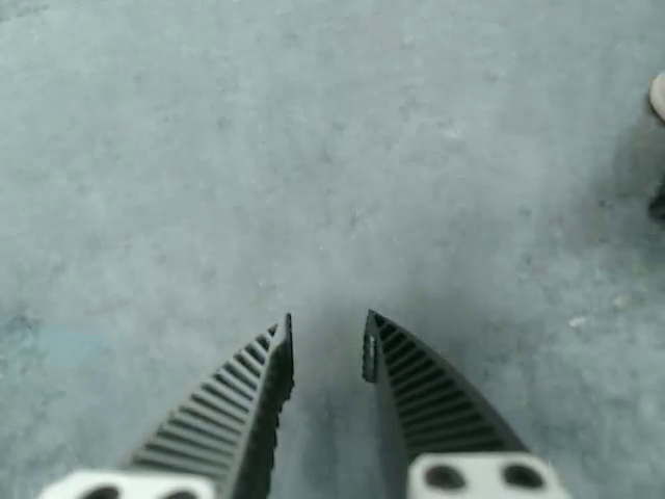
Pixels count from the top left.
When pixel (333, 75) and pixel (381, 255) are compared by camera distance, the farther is pixel (333, 75).
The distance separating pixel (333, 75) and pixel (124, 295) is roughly 14.6 centimetres.
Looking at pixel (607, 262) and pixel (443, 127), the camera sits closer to pixel (607, 262).
